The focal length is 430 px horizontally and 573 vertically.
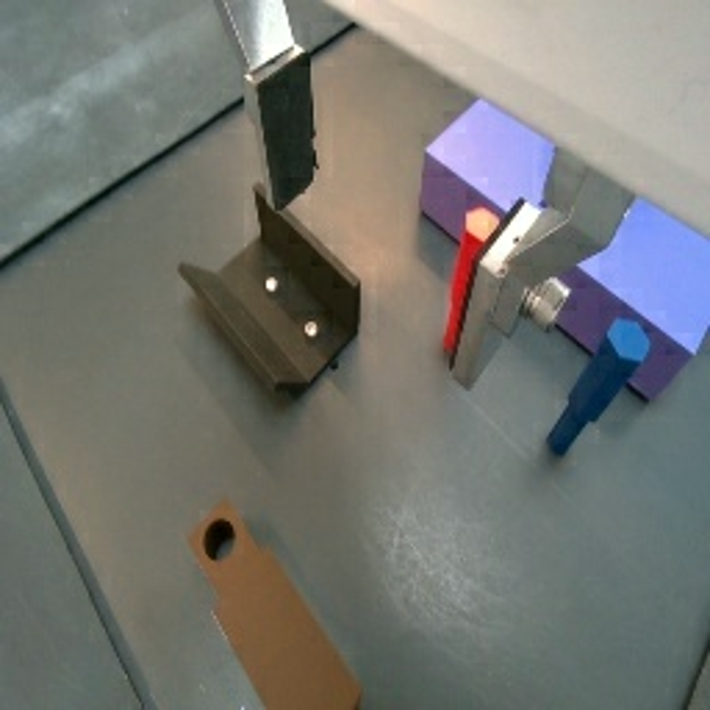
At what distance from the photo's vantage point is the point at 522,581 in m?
0.278

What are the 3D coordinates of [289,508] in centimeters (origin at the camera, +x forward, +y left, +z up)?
(29.9, 4.0, -8.0)

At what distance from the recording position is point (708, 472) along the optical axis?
307 mm

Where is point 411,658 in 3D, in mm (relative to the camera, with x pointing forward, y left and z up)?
(260, -39, -138)

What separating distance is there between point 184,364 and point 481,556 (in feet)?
0.811

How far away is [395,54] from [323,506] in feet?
1.440

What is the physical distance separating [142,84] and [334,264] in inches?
10.99

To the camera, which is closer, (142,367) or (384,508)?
(384,508)

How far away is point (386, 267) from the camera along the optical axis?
15.34 inches

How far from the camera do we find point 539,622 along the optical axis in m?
0.268

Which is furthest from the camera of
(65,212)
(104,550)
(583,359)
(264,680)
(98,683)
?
(65,212)

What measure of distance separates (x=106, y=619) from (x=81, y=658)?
2.7cm

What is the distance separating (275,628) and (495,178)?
0.308 metres

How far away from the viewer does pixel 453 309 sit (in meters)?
0.320

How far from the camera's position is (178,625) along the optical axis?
0.268 meters

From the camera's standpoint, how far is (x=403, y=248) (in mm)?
400

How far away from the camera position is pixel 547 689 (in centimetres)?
25.3

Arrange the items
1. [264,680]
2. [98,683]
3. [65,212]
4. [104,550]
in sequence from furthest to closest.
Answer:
[65,212], [104,550], [98,683], [264,680]

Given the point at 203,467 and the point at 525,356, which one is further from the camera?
the point at 525,356

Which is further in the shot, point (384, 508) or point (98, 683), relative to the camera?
point (384, 508)

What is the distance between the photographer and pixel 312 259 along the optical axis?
344 mm

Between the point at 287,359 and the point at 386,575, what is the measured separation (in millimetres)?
141

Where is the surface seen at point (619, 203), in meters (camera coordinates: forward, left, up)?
(0.080, -0.051, 0.021)
